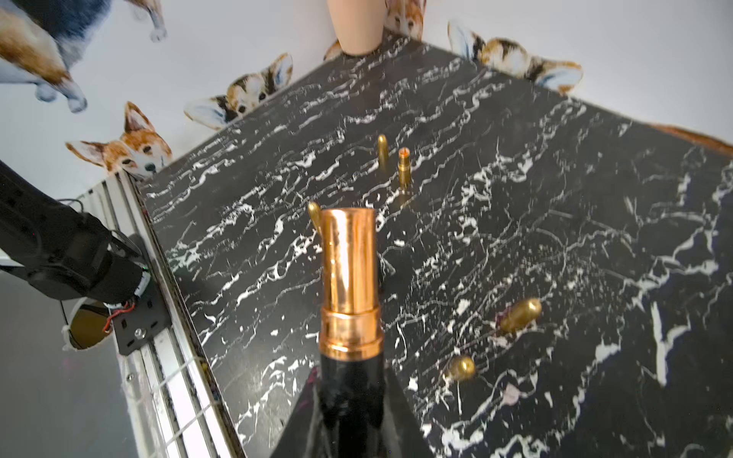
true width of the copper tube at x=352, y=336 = 1.4 cm.
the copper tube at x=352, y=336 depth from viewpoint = 6.6 cm.
